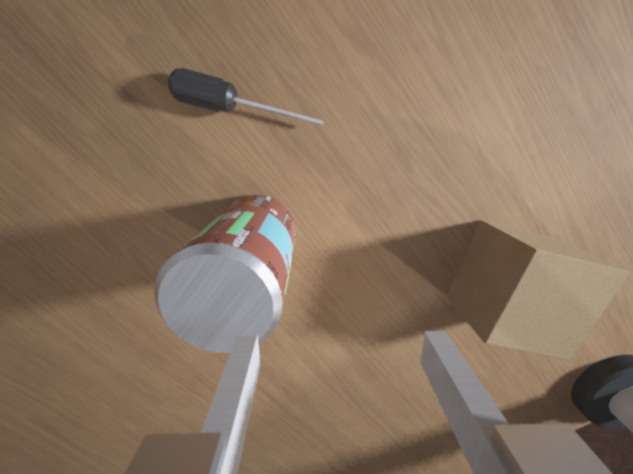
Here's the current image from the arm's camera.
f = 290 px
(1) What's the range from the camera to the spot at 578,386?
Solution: approximately 32.1 cm
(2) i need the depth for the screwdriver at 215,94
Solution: approximately 20.3 cm
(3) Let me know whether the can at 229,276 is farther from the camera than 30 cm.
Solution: no
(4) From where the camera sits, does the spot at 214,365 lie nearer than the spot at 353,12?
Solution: no
